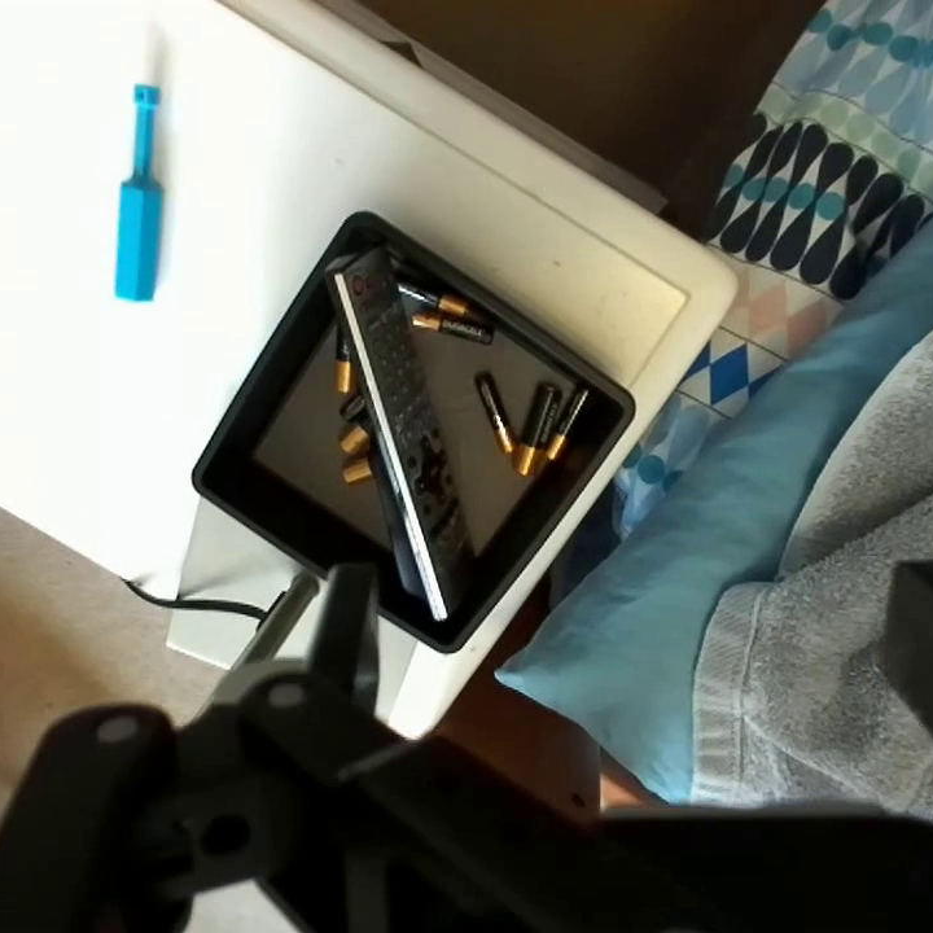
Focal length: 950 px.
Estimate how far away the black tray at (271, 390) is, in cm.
47.9
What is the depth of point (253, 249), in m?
0.52
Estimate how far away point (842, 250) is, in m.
0.55
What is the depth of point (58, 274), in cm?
54.5
